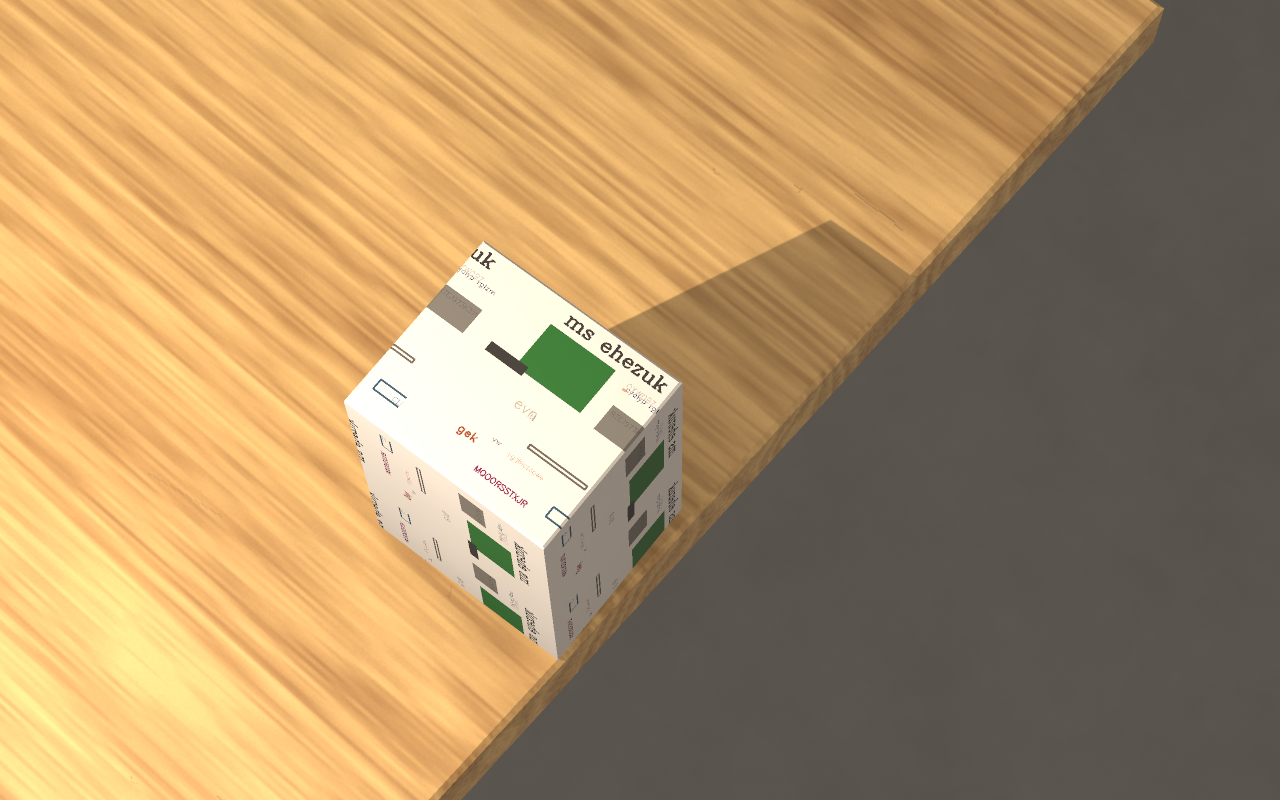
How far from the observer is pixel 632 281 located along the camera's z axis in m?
1.02

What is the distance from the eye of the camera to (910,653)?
5.682 feet

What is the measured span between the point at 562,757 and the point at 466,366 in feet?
2.82

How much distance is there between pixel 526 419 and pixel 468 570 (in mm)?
92

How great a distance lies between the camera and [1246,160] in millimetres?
1847

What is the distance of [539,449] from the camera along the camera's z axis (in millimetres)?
870

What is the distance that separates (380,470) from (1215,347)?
38.85 inches

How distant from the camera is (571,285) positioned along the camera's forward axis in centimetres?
101.6

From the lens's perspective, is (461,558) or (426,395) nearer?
(426,395)

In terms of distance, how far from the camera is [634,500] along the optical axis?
36.18 inches

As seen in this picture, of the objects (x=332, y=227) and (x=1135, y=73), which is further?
(x=1135, y=73)

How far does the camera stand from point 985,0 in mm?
1055

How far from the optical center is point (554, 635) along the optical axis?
3.084 feet

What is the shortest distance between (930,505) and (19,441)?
862mm

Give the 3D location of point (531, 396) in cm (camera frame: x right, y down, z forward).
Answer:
(-3.2, -0.1, 87.6)

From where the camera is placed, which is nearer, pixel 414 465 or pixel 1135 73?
pixel 414 465

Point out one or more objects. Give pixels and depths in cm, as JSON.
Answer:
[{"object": "box", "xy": [520, 448], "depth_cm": 87.0}]

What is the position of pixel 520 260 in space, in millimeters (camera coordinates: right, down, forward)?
(-42, -49, 1020)
